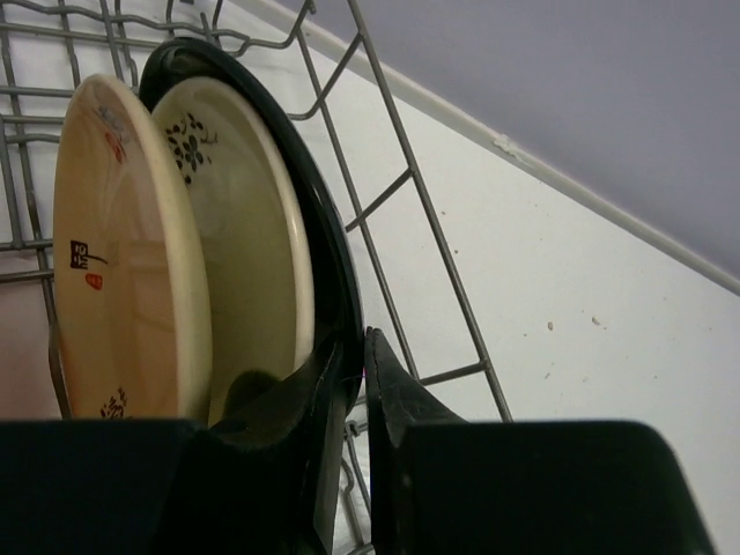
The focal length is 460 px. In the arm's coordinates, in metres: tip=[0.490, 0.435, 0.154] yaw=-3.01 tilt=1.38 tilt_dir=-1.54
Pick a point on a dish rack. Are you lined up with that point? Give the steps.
Dish rack: at (117, 22)
Going straight down, the gripper lands at: (356, 339)
Error right in the picture ≈ -0.117 m
Error up in the picture ≈ 0.210 m
Picture right, in the arm's axes = (cos(yaw), sin(yaw)) = (cos(-3.01), sin(-3.01)) = (-0.991, -0.131)
Picture up, in the arm's axes = (-sin(yaw), cos(yaw)) = (0.131, -0.991)
Move = error right × picture right + error up × picture up = -0.117 × (-0.991, -0.131) + 0.210 × (0.131, -0.991) = (0.143, -0.193) m
New position = tip + move = (0.490, 0.435) + (0.143, -0.193) = (0.633, 0.242) m
Distance to move = √(0.143² + (-0.193)²) = 0.240 m
Lined up (within 0.02 m)? 0.240 ≥ 0.02, so no
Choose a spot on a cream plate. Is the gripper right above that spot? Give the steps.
Cream plate: at (222, 145)
Going straight down, the gripper lands at: (356, 339)
Error right in the picture ≈ -0.052 m
Error up in the picture ≈ 0.054 m
Picture right, in the arm's axes = (cos(yaw), sin(yaw)) = (cos(-3.01), sin(-3.01)) = (-0.991, -0.131)
Picture up, in the arm's axes = (-sin(yaw), cos(yaw)) = (0.131, -0.991)
Move = error right × picture right + error up × picture up = -0.052 × (-0.991, -0.131) + 0.054 × (0.131, -0.991) = (0.059, -0.047) m
New position = tip + move = (0.490, 0.435) + (0.059, -0.047) = (0.549, 0.388) m
Distance to move = √(0.059² + (-0.047)²) = 0.075 m
Lined up (within 0.02 m)? 0.075 ≥ 0.02, so no
